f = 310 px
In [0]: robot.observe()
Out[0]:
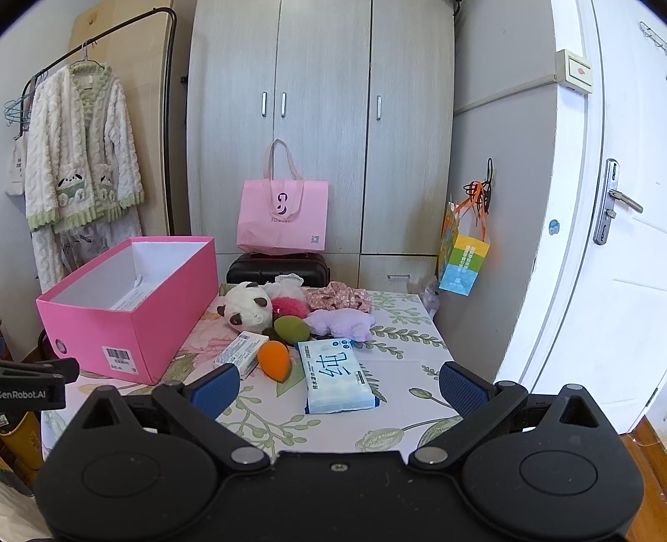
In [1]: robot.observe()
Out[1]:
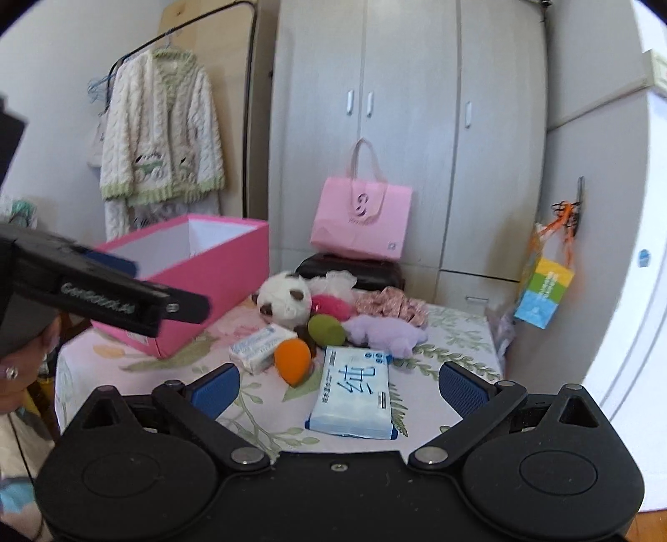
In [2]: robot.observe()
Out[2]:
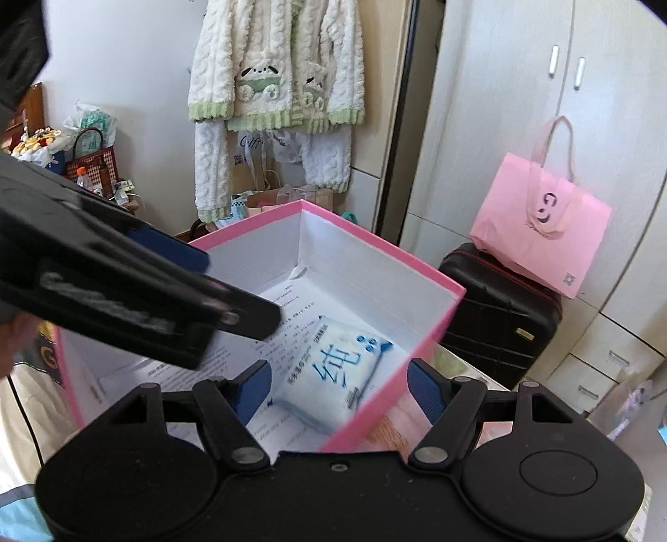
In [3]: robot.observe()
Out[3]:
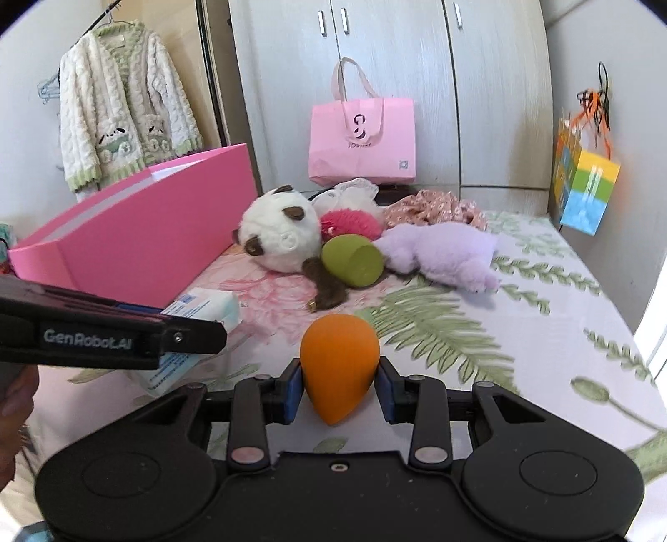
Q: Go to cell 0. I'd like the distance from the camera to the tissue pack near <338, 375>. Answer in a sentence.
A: The range from the camera to the tissue pack near <338, 375> is 0.364m.
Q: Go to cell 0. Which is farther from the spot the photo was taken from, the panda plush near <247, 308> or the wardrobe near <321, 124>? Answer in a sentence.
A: Between the panda plush near <247, 308> and the wardrobe near <321, 124>, the greater distance from the camera belongs to the wardrobe.
